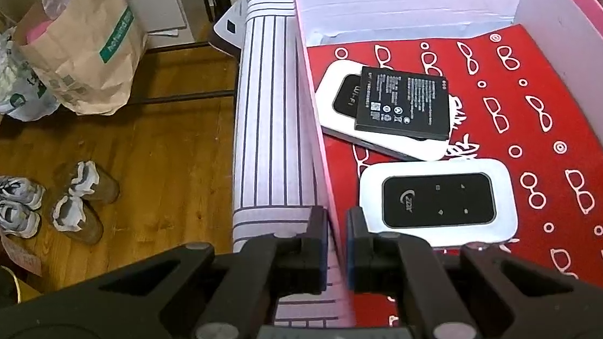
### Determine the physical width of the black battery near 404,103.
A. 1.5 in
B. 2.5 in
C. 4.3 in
B. 2.5 in

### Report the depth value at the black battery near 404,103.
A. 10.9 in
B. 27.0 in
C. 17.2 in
A. 10.9 in

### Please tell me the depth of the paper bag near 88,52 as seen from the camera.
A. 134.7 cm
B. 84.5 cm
B. 84.5 cm

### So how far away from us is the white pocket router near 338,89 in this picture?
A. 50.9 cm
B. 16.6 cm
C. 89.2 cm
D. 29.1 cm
D. 29.1 cm

